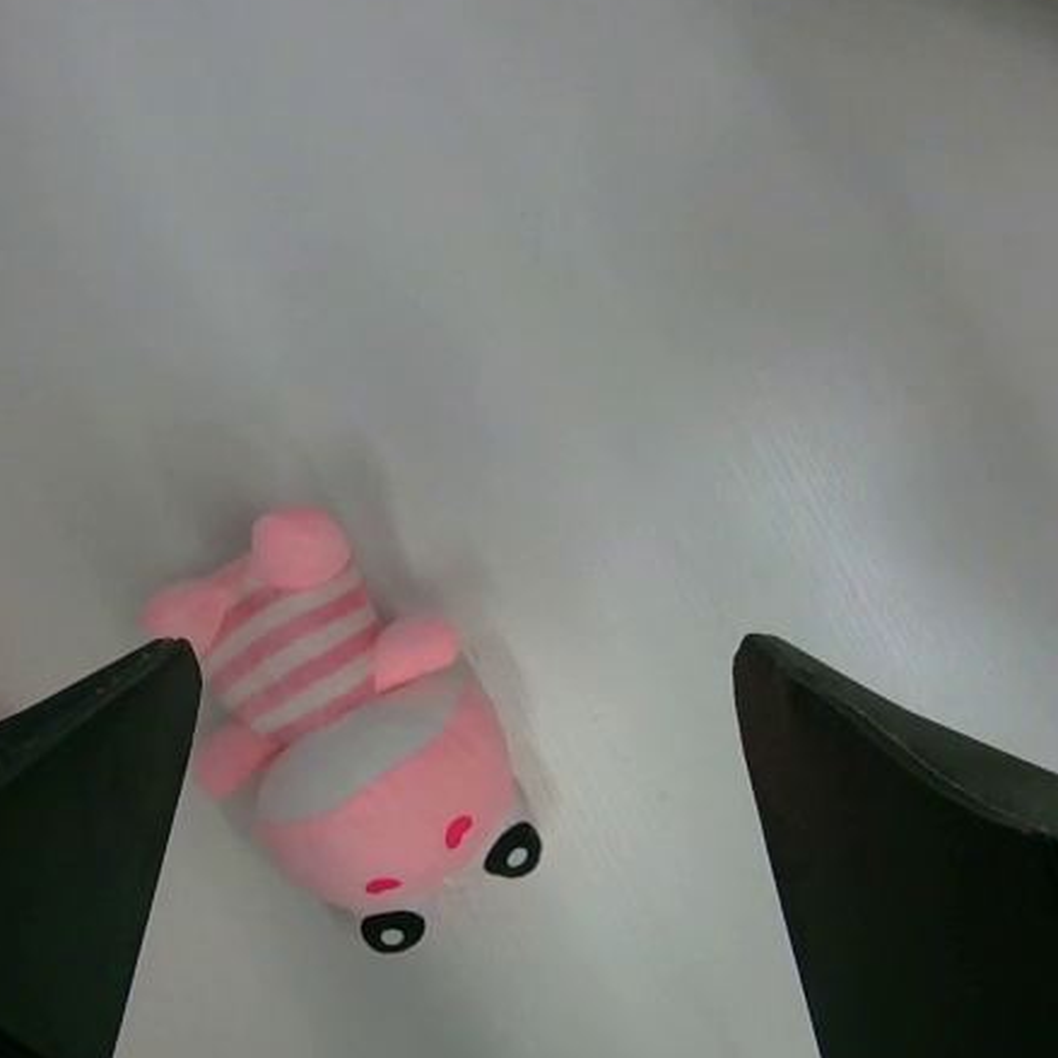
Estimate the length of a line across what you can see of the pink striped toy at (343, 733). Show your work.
Physical size: about 16.7 cm
Edges: (235, 563), (439, 885)
Size in the image = sqrt((439 - 235)^2 + (885 - 563)^2) = 381 px
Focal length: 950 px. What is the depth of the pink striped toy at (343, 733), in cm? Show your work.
Depth = focal length * physical size / size in the image = 950 * 16.7 / 381 = 41.6 cm
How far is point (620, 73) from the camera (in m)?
0.47
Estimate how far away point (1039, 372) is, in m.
0.47
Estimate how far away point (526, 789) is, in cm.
46.7
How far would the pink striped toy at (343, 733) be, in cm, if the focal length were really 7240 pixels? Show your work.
Depth = focal length * physical size / size in the image = 7240 * 16.7 / 381 = 317.3 cm
